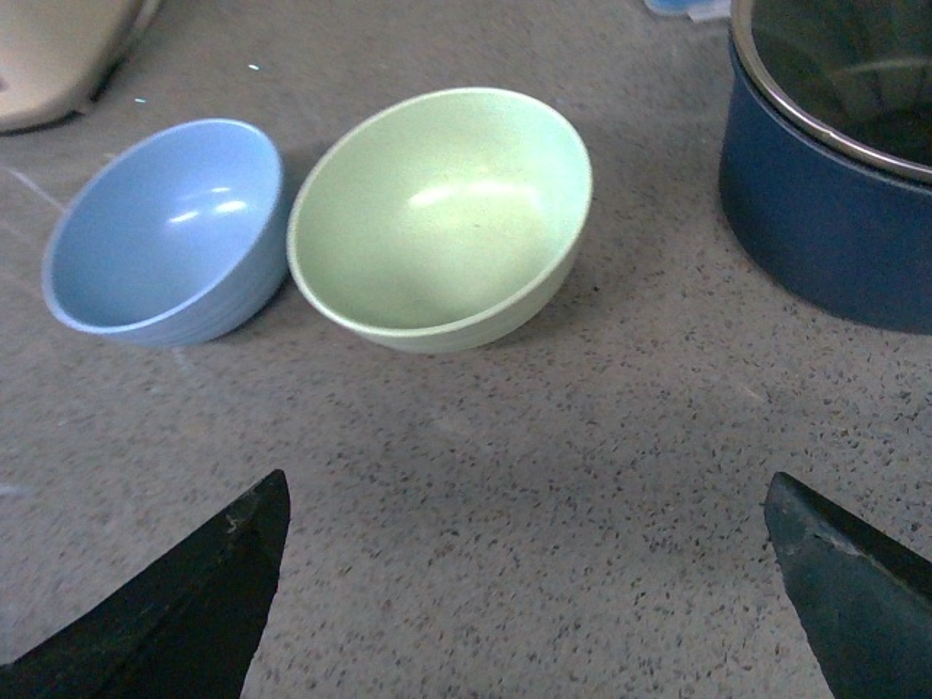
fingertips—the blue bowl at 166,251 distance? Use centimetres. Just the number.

30.9

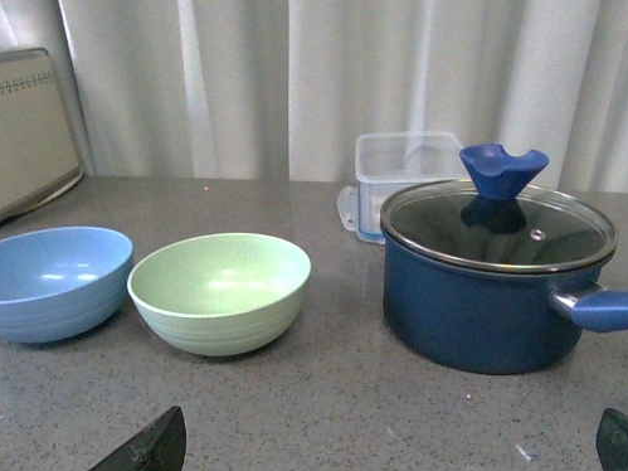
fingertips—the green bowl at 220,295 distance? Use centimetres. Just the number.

34.4

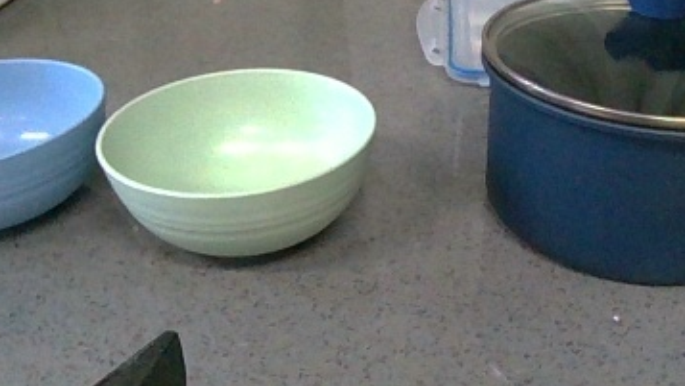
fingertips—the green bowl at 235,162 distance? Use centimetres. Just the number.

34.4

